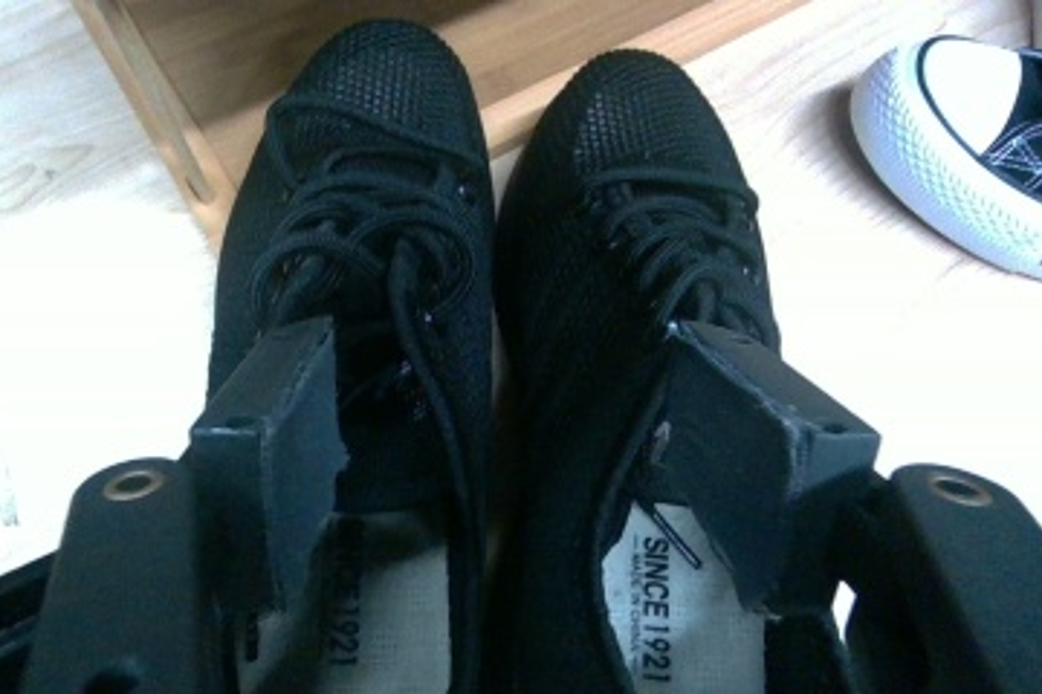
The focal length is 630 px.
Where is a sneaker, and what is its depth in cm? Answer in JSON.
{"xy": [953, 99], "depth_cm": 25.6}
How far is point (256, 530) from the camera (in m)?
0.073
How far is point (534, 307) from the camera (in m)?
0.209
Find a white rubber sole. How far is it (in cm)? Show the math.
Location: (997, 224)
Opposite edges: (869, 71), (1033, 277)
Size in the image = sqrt((1033 - 869)**2 + (277 - 71)**2) = 263 px
Physical size ~ 11.3 cm
Distance = focal length * physical size / size in the image = 630 * 11.3 / 263 = 27.1 cm
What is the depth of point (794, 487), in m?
0.073
